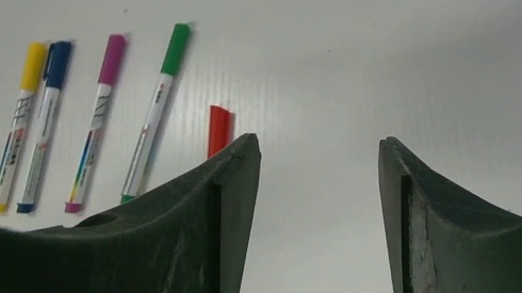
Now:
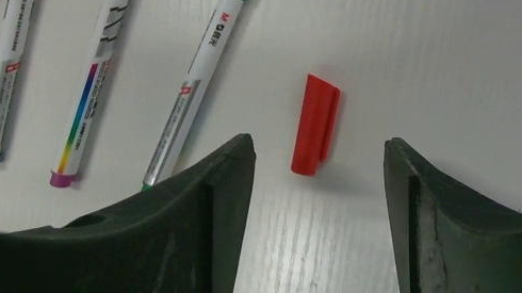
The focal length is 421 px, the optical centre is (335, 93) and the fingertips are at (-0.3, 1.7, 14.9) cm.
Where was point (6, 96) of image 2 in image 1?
[38, 165]
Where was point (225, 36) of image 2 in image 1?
[164, 97]
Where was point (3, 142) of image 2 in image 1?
[36, 195]
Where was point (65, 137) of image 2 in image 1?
[74, 179]
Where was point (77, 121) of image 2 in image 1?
[81, 168]
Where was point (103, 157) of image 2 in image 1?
[97, 189]
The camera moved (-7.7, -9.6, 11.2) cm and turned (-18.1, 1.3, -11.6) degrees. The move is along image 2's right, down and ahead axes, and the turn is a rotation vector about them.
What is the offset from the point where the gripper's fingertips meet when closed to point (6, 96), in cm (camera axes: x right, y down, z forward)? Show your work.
In image 1: (38, 165)
Lens distortion: small
Corrected for the turn = (38, 165) rotated by (18.1, -1.3, 11.6) degrees = (23, -33)
Disparity in y = -33 − 96 = -129 px
Pixels from centre = -33 − 93 = -126 px
Depth = (focal length × move down − pixels from centre × move ahead) ÷ disparity = (421 × (-9.6) − (-126) × 11.2) ÷ (-129) = (-4041.6 − (-1411.2)) ÷ (-129) = -2630.4 ÷ (-129) = 20.4 cm
Right of the camera ≈ -16.2 cm
Down from the camera ≈ 0.1 cm
From the fingertips = (right, down, depth) − fingertips = (-16.2, 0.1, 20.4) − (-0.3, 1.7, 14.9) = (-15.9, -1.6, 5.5) cm
Would the fingertips close on that exact spot? no
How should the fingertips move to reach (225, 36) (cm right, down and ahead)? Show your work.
In image 1: (164, 97)
Lens distortion: small
Corrected for the turn = (164, 97) rotated by (18.1, -1.3, 11.6) degrees = (159, -79)
Disparity in y = -79 − 36 = -115 px
Pixels from centre = -79 − 93 = -172 px
Depth = (focal length × move down − pixels from centre × move ahead) ÷ disparity = (421 × (-9.6) − (-172) × 11.2) ÷ (-115) = (-4041.6 − (-1926.4)) ÷ (-115) = -2115.2 ÷ (-115) = 18.4 cm
Right of the camera = (x − centre x) × depth ÷ focal length = (225 − 335) × 18.4 ÷ 421 = -4.8 cm
Down from the camera = (y − centre y) × depth ÷ focal length = (36 − 93) × 18.4 ÷ 421 = -2.5 cm
From the fingertips = (right, down, depth) − fingertips = (-4.8, -2.5, 18.4) − (-0.3, 1.7, 14.9) = (-4.5, -4.2, 3.5) cm
Would the fingertips close on that exact spot? no
